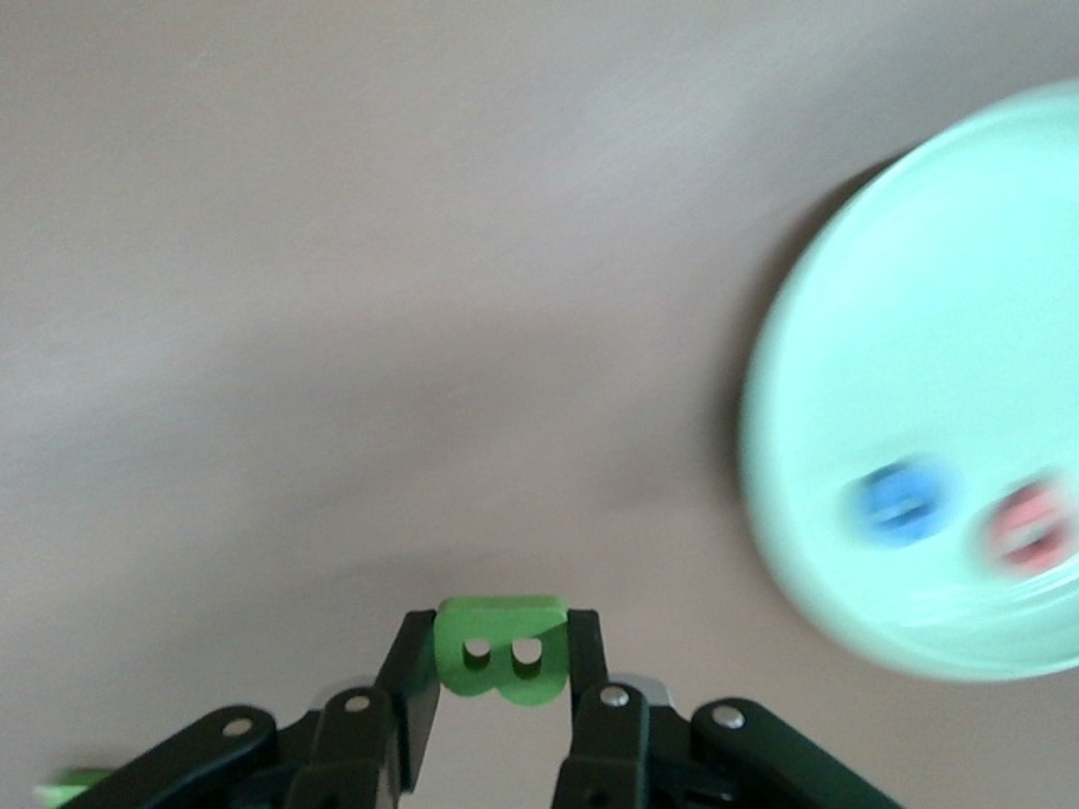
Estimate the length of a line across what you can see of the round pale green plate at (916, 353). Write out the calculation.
Actual size: about 17.7 cm
Opposite edges: (910, 154), (910, 671)
Size in the image = 671 - 154 = 517 px
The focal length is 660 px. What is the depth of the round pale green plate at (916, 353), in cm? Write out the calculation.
Depth = focal length * actual size / size in the image = 660 * 17.7 / 517 = 22.6 cm
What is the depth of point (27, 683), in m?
0.244
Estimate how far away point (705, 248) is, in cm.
22.3
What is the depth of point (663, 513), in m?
0.242
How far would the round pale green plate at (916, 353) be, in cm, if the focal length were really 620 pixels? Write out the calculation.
Depth = focal length * actual size / size in the image = 620 * 17.7 / 517 = 21.2 cm
